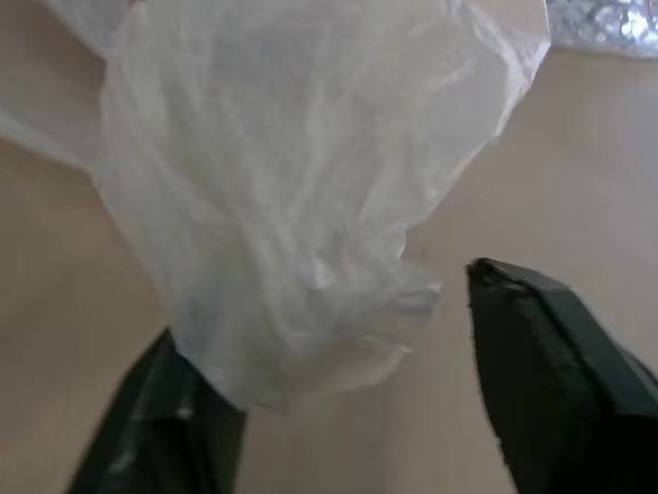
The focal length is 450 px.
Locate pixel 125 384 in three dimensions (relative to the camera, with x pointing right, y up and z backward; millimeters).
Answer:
(-31, -21, -68)

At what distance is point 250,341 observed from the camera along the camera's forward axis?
2.58 inches

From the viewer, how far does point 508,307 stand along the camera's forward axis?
7.9cm

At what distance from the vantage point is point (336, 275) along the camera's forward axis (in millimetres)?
71

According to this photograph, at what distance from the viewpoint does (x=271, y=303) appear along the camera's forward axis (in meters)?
0.066

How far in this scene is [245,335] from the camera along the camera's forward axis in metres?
0.065

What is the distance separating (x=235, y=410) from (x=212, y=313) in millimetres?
15

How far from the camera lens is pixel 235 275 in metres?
0.066

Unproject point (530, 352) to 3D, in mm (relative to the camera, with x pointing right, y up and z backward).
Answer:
(32, -17, -71)

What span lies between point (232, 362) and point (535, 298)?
0.051 meters

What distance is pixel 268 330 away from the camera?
0.217 ft

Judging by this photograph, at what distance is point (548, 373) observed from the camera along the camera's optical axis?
0.214 feet

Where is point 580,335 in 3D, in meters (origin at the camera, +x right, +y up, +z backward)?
(0.038, -0.013, -0.066)

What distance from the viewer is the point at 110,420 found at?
6.1 centimetres
